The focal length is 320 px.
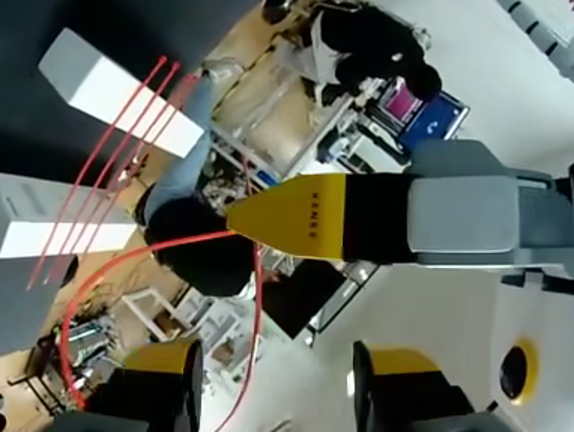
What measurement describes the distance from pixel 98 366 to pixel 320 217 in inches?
123.66

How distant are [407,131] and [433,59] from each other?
137.4cm

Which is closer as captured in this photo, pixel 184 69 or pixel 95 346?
pixel 184 69

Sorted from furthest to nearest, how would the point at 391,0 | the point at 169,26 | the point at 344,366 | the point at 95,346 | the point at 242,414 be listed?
1. the point at 242,414
2. the point at 344,366
3. the point at 391,0
4. the point at 95,346
5. the point at 169,26

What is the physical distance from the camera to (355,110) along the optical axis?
6.455 feet

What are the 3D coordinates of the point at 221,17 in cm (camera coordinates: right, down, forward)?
(-11.6, -35.6, 48.1)

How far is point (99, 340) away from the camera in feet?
7.441

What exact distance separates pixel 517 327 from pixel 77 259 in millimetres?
1092

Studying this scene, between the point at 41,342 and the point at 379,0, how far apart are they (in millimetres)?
4441

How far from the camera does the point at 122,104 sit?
0.320 meters

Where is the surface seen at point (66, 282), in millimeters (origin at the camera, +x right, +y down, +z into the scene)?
(-683, 213, 800)

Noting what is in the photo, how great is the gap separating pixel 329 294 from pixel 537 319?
2229 mm

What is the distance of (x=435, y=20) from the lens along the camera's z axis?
7.557 feet

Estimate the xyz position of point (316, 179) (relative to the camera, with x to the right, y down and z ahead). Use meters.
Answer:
(0.009, -0.011, 0.098)

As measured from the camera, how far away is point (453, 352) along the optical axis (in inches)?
87.95

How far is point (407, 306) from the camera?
388.5cm

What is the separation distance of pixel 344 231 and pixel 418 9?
3.182m

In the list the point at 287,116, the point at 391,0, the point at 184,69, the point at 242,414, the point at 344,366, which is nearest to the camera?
the point at 184,69

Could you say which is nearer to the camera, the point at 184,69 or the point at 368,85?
the point at 184,69

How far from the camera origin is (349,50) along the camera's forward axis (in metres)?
1.594

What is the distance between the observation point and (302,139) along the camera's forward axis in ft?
15.083

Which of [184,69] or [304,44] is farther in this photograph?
[304,44]

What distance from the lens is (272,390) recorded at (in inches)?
186.32
